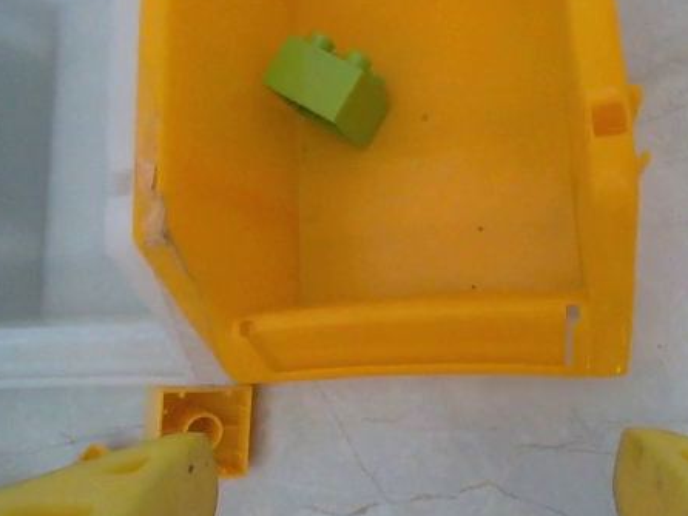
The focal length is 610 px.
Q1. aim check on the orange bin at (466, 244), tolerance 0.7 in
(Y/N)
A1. N.

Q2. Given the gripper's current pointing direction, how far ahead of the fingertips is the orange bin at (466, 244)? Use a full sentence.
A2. In the gripper's forward direction, the gap from the tips to the orange bin at (466, 244) measures 11.6 cm.

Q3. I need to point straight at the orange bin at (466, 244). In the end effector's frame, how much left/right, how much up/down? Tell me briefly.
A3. Move the gripper 1.9 cm right and 2.1 cm down.

